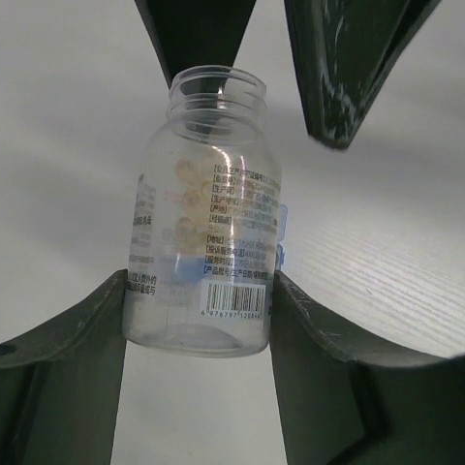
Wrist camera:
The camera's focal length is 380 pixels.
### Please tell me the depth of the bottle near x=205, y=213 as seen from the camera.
11.4 cm

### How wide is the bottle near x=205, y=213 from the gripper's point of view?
4.7 cm

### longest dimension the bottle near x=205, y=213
9.3 cm

